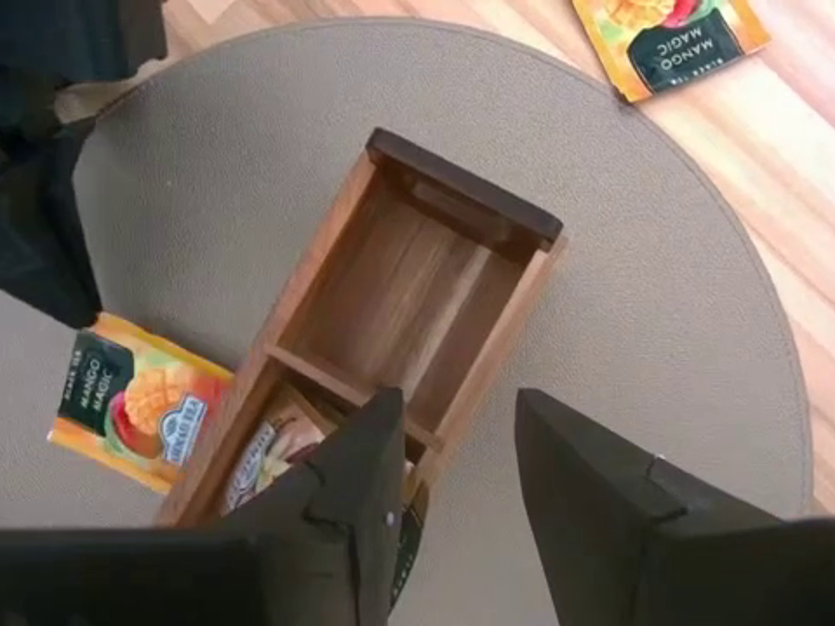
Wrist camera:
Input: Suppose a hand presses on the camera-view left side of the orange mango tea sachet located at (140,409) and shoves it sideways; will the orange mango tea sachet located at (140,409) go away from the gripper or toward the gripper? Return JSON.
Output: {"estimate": "toward the gripper"}
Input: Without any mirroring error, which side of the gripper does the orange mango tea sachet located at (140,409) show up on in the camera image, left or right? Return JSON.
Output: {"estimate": "left"}
